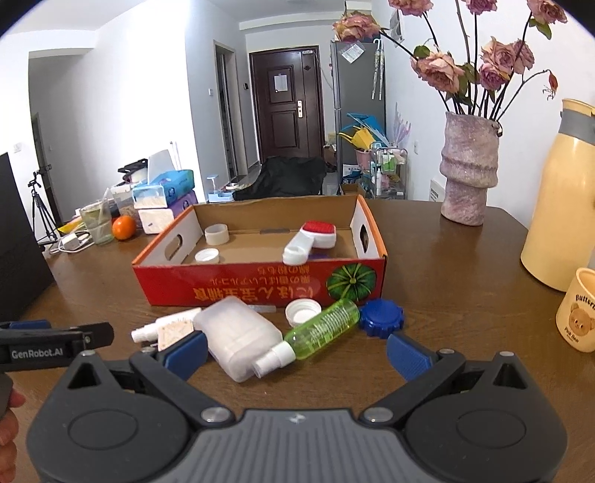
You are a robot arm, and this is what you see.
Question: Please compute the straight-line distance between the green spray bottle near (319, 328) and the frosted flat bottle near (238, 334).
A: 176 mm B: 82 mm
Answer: B

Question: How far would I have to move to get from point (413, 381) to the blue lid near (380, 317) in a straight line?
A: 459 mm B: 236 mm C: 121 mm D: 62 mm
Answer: B

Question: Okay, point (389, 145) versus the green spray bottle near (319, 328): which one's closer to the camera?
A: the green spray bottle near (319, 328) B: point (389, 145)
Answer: A

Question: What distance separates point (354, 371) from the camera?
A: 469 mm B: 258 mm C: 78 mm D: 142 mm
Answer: B

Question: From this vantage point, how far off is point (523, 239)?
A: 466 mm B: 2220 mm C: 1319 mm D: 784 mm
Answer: A

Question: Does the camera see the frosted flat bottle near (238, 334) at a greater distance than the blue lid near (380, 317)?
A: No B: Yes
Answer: A

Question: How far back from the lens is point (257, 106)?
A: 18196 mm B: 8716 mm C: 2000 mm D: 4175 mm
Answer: D

